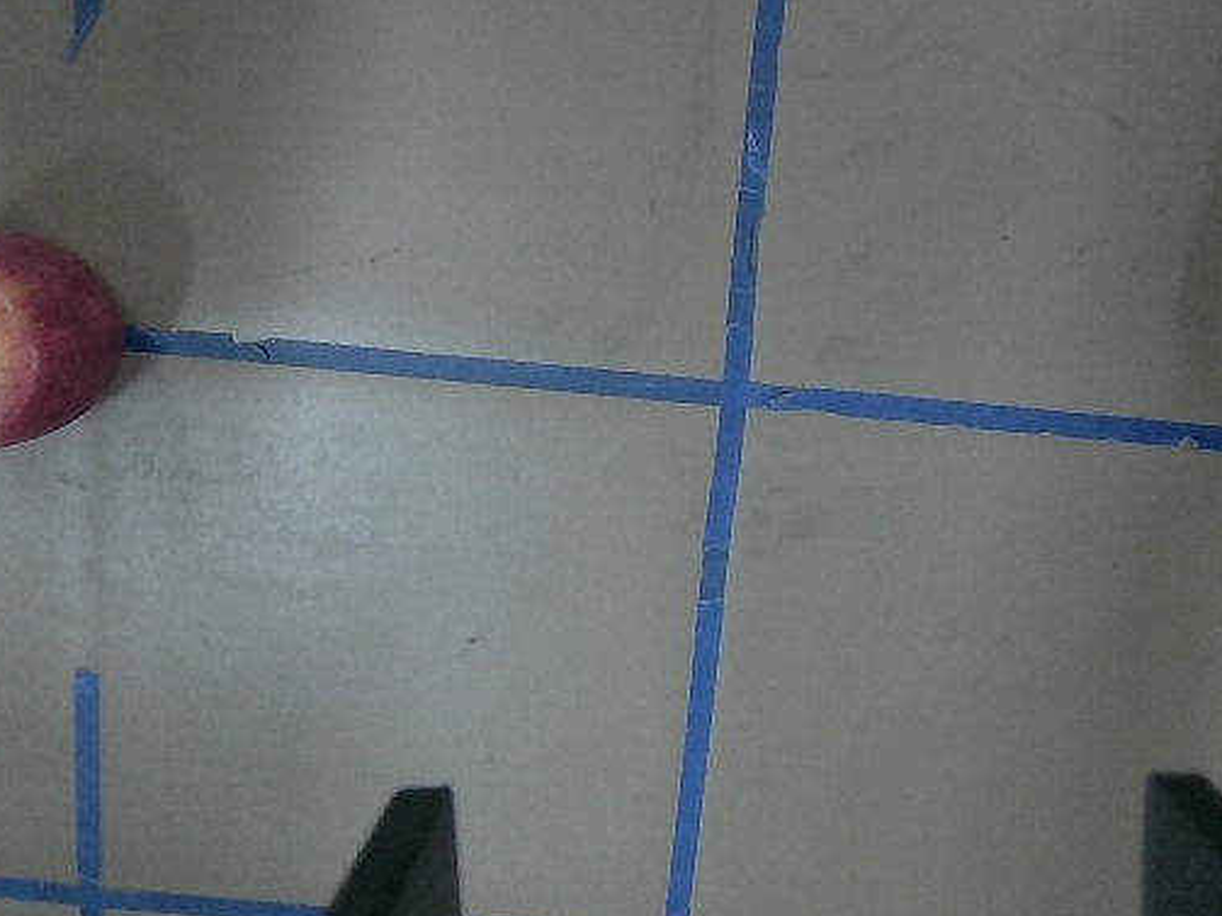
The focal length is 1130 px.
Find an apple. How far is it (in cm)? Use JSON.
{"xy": [20, 314], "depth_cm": 36.7}
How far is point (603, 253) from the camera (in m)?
0.416
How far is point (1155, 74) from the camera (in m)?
0.405
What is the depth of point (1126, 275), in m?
0.419
